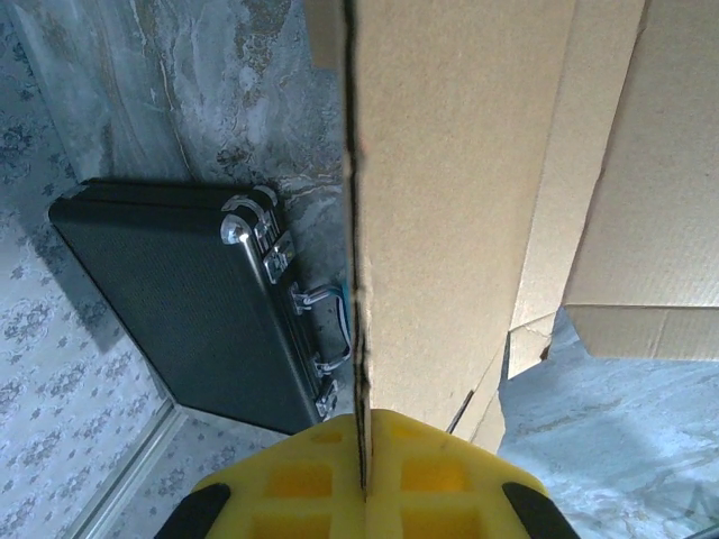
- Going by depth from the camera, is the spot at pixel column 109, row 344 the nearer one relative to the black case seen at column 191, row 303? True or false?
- False.
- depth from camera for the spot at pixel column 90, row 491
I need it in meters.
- Approximately 0.652m.
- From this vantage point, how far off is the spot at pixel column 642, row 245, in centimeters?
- Approximately 20.8cm.
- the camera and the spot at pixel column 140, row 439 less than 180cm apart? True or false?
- True.
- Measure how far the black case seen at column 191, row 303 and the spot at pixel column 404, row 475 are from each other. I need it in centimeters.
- Approximately 34.9cm.
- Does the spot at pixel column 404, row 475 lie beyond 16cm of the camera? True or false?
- False.
